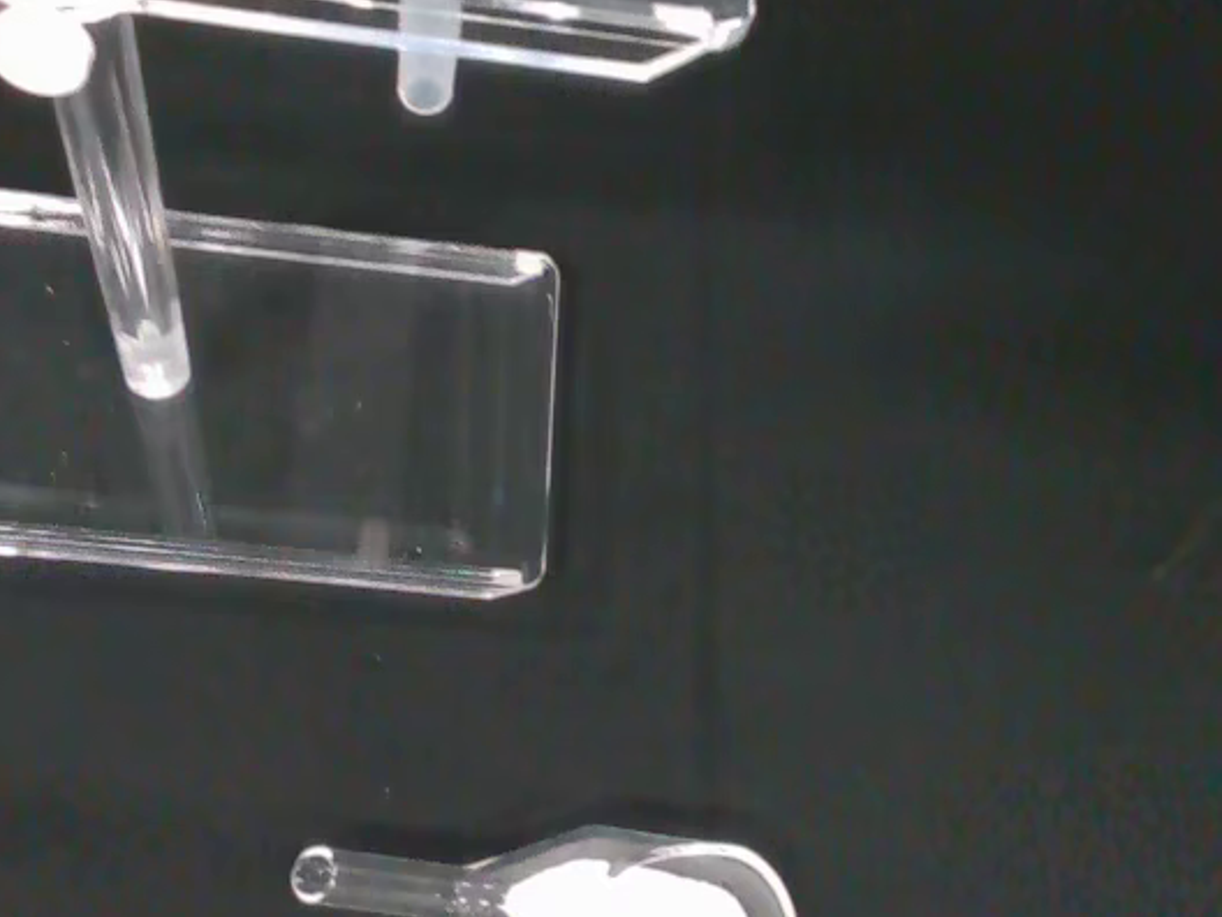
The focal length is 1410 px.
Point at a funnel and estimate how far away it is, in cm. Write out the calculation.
Location: (591, 906)
Edges: (320, 906), (792, 906)
Span in the image = 792 − 320 = 472 px
Real span ≈ 10.1 cm
Distance from the camera = focal length × real span / span in the image = 1410 × 10.1 / 472 = 30.2 cm
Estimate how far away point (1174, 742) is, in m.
0.345
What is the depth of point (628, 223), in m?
0.395
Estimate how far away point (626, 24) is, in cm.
18.0
